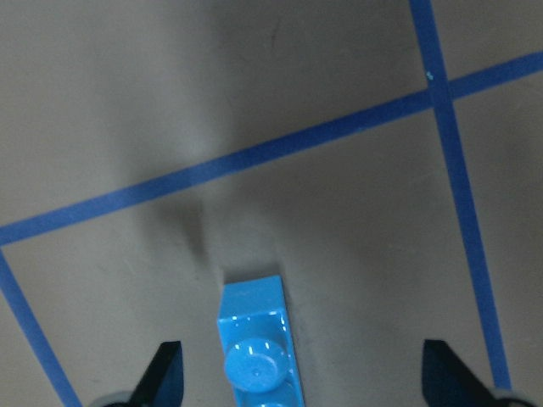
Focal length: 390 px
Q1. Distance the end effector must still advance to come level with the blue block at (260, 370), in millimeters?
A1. 7 millimeters.

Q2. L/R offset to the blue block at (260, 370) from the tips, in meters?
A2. 0.02 meters left.

